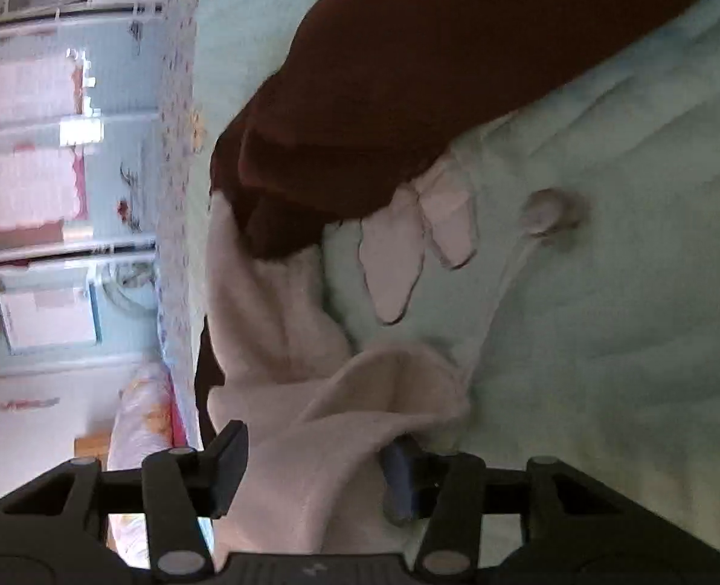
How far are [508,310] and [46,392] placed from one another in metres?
2.682

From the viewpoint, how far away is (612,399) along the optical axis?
0.275ft

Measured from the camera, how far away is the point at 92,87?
1782 mm

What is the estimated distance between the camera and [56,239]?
202.0 centimetres

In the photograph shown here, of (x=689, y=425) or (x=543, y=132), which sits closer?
(x=689, y=425)

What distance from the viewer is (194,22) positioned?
495 millimetres

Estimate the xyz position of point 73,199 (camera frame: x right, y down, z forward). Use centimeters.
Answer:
(-147.6, -51.3, 198.1)

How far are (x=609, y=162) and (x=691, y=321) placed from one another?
0.116 ft

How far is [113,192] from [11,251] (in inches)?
26.46

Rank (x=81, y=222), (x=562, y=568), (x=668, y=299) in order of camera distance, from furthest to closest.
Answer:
(x=81, y=222) > (x=668, y=299) > (x=562, y=568)

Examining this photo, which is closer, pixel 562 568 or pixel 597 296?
pixel 562 568

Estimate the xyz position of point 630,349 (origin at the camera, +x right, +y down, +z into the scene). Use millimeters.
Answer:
(56, 10, 80)

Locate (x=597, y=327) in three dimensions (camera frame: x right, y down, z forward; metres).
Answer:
(0.051, 0.007, 0.087)

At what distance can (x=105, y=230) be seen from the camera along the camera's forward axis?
215.2 cm

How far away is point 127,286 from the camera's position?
236.2 centimetres

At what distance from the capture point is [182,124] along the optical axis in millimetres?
595

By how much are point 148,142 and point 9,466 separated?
1.781 metres

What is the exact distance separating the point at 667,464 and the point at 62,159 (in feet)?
8.117

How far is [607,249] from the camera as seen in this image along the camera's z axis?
3.28 inches

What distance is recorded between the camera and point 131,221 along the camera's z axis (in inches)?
86.94

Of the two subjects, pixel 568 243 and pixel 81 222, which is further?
pixel 81 222

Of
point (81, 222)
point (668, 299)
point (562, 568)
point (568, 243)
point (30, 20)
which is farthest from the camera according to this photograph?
point (81, 222)

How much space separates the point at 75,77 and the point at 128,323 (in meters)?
1.471
